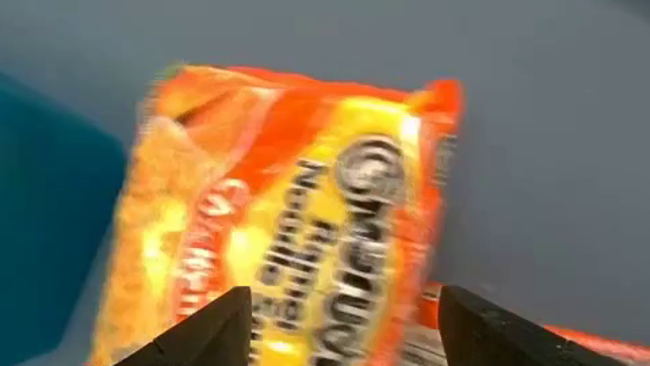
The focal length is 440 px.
<question>how much the gripper must go left-right, up-down and front-back for touching the orange noodle packet at (x=279, y=201) (inches)? A rough figure will do.</question>
<answer>left 1, then up 1, then forward 1</answer>
